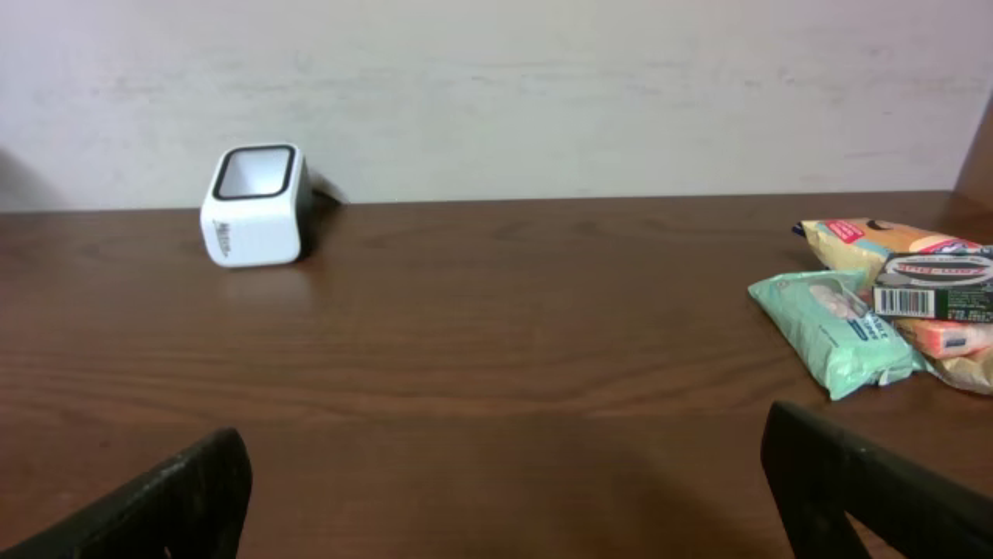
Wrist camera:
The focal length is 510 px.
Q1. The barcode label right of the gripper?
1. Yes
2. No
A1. 1.

